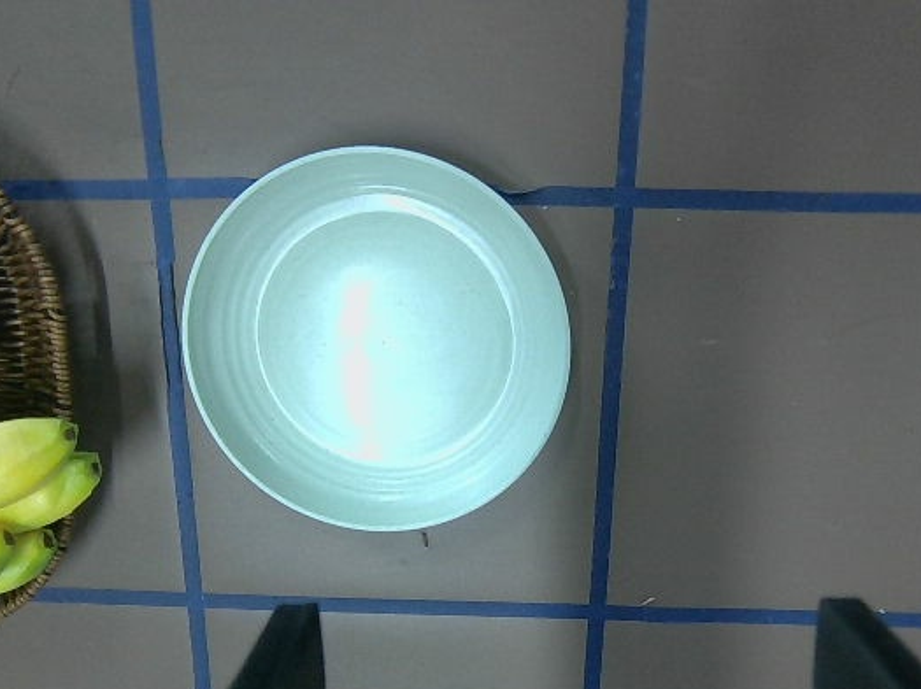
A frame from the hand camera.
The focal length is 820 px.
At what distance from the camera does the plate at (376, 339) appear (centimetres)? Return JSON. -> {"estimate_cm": 43.3}
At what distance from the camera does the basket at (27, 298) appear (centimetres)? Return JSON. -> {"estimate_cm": 42.4}
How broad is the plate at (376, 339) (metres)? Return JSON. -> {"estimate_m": 0.197}
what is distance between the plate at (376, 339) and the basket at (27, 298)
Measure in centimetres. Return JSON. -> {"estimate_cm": 18.1}
